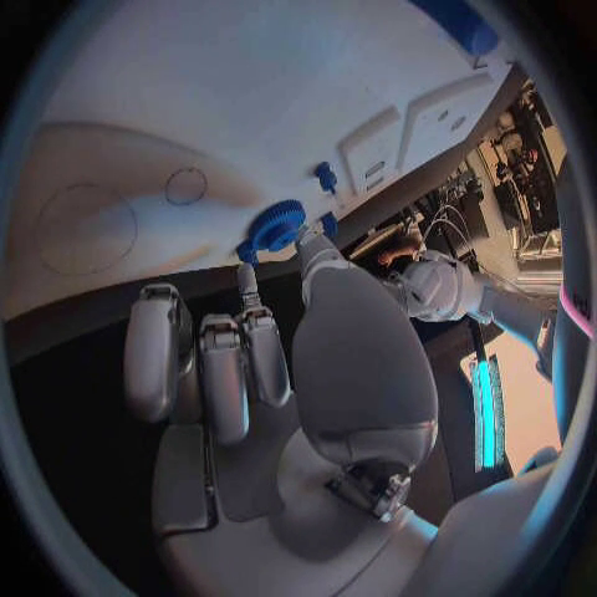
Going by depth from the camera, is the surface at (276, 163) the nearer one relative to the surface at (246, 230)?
Yes
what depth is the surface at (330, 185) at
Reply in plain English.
About 120 millimetres.
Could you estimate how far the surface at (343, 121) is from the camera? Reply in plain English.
It's roughly 81 millimetres from the lens.
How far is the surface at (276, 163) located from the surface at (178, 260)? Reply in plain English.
roughly 103 millimetres
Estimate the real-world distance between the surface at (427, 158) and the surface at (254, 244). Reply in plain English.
The distance is about 257 millimetres.
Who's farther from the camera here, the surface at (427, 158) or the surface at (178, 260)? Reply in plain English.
The surface at (427, 158) is deeper.
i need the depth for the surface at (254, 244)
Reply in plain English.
I'd estimate 161 millimetres.
